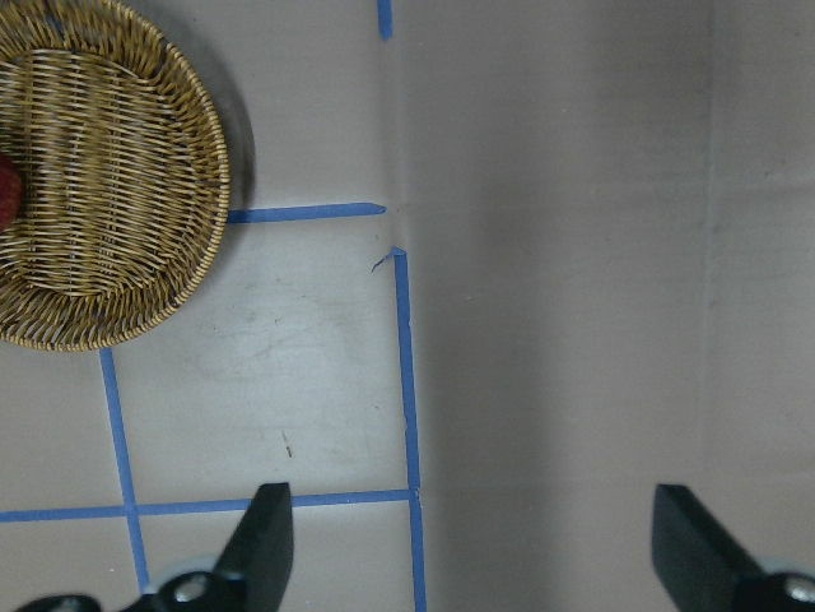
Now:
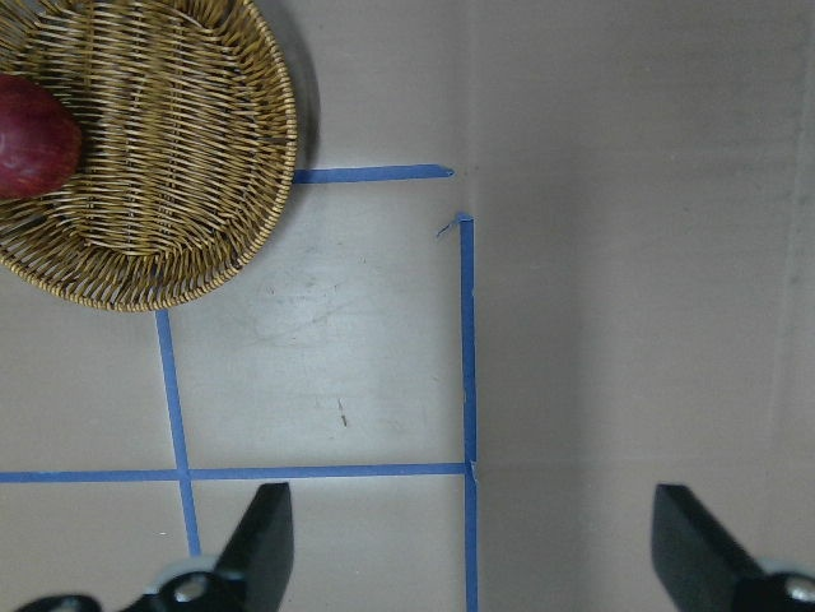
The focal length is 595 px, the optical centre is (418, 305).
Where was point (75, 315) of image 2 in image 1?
[18, 356]
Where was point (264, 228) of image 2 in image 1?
[200, 268]
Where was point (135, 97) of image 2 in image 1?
[74, 144]
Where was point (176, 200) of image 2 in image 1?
[117, 242]
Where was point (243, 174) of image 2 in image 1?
[182, 215]
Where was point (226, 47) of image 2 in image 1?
[161, 96]
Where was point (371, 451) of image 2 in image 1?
[316, 481]
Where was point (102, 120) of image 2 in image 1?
[42, 167]
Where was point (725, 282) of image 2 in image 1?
[648, 307]
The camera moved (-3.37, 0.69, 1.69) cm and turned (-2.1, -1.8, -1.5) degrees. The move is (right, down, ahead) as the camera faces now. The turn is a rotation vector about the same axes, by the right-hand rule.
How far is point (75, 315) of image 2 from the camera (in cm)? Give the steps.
Match in image 1: (18, 356)
Lens distortion: small
Corrected for the turn = (18, 356) rotated by (2.1, 1.8, 1.5) degrees = (45, 323)
Disparity in x = 45 - 75 = -30 px
Pixels from centre = 45 - 418 = -373 px
Depth = (focal length × move right - pixels from centre × move ahead) / disparity = (595 × (-3.37) - (-373) × 1.69) / (-30) = (-2005.15 - (-630.37)) / (-30) = -1374.78 / (-30) = 45.8 cm
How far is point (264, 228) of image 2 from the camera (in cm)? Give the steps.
Match in image 1: (200, 268)
Lens distortion: small
Corrected for the turn = (200, 268) rotated by (2.1, 1.8, 1.5) degrees = (222, 241)
Disparity in x = 222 - 264 = -42 px
Pixels from centre = 222 - 418 = -196 px
Depth = (focal length × move right - pixels from centre × move ahead) / disparity = (595 × (-3.37) - (-196) × 1.69) / (-42) = (-2005.15 - (-331.24)) / (-42) = -1673.91 / (-42) = 39.9 cm
